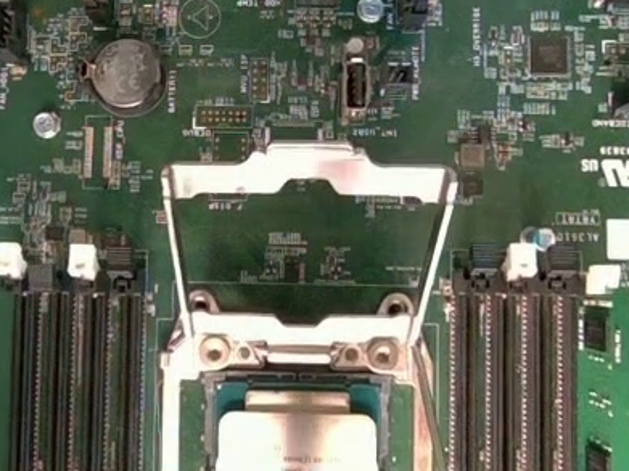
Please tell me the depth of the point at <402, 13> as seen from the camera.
around 7 inches

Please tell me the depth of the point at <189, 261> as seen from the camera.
around 7 inches

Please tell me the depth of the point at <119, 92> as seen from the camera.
around 7 inches

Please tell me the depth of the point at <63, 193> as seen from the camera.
around 7 inches

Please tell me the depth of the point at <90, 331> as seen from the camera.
around 7 inches

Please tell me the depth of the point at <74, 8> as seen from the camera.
around 7 inches

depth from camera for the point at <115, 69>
around 7 inches

